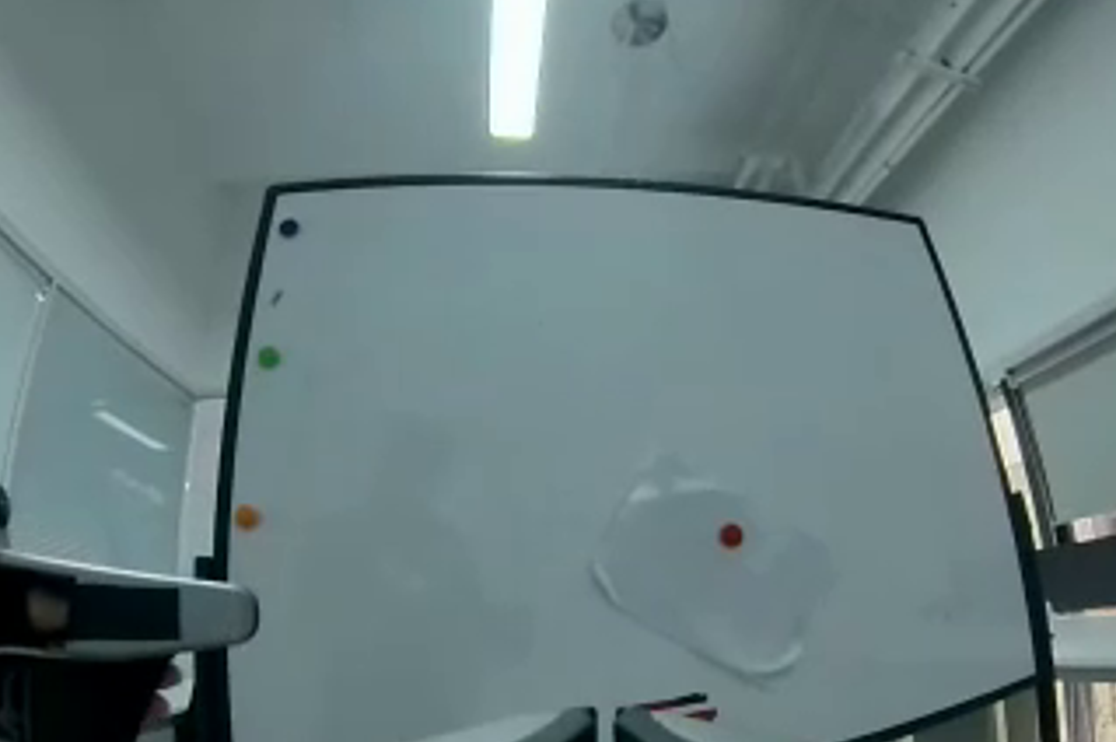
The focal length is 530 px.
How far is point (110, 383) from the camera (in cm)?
197.6
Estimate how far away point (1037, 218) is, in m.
1.594
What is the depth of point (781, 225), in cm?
84.6
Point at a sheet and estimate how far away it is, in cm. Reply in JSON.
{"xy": [708, 572], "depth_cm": 65.0}
